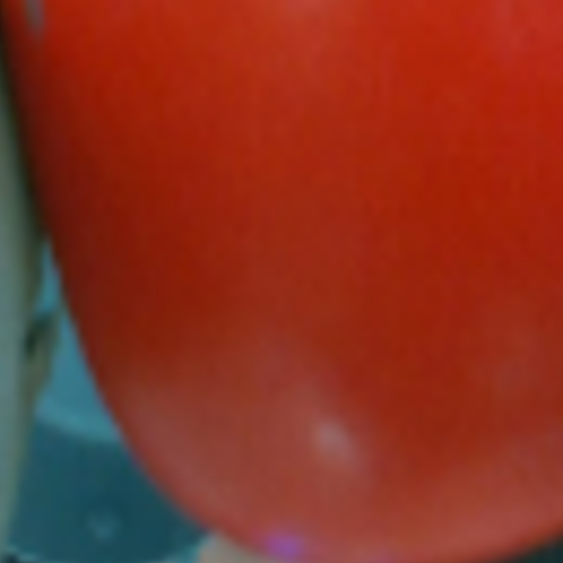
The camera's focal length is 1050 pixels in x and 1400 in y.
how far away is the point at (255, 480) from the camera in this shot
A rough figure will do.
about 3 inches
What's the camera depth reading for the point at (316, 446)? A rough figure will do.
about 3 inches
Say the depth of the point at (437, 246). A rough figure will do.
about 3 inches
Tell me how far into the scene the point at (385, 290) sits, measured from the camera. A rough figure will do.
about 3 inches
